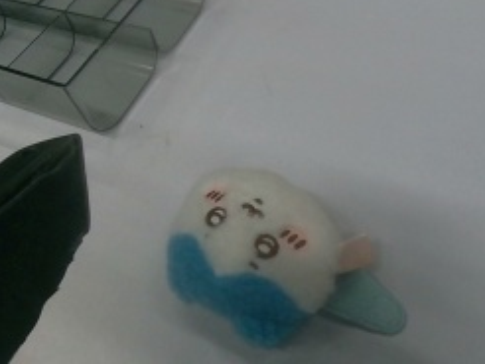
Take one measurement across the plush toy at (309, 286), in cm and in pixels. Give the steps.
Actual span ≈ 8.6 cm
Endpoints: (183, 208), (385, 334)
Apparent span = sqrt((385 - 183)^2 + (334 - 208)^2) = 238 px
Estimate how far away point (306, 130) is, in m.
0.212
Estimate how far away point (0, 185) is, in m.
0.066
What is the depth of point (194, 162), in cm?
20.7
